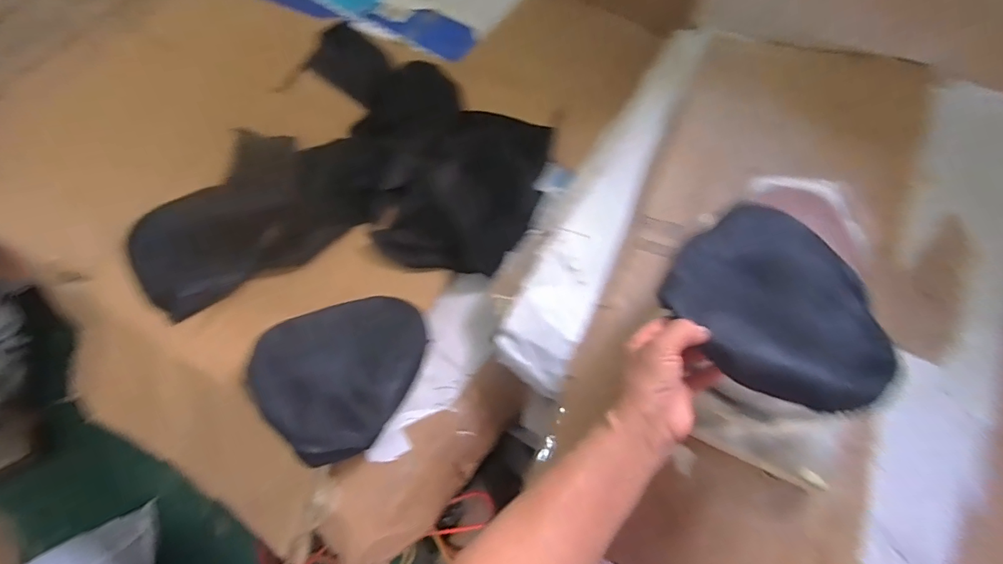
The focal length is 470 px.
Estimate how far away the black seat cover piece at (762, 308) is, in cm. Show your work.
Edges: (698, 233), (870, 405)
Physical span ~ 25.5 cm
Span in pixels = sqrt((870 - 698)**2 + (405 - 233)**2) = 243 px
Depth = focal length * physical span / span in pixels = 470 * 25.5 / 243 = 49.3 cm
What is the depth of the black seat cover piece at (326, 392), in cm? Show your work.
Edges: (246, 372), (418, 372)
Physical span ~ 28.0 cm
Span in pixels = 418 - 246 = 172 px
Depth = focal length * physical span / span in pixels = 470 * 28.0 / 172 = 76.5 cm
